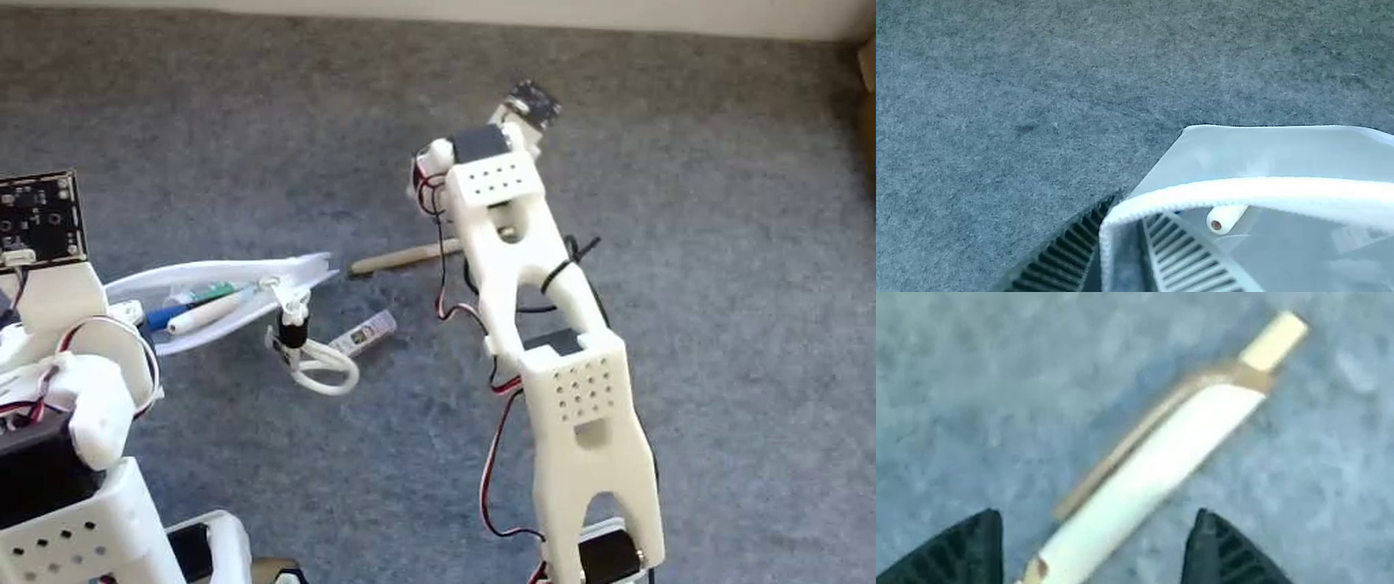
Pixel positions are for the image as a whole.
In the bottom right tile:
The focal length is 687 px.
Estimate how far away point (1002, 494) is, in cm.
15.0
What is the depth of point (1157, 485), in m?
0.135
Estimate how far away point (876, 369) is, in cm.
15.0
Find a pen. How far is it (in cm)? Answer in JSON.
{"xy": [1159, 465], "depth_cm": 13.3}
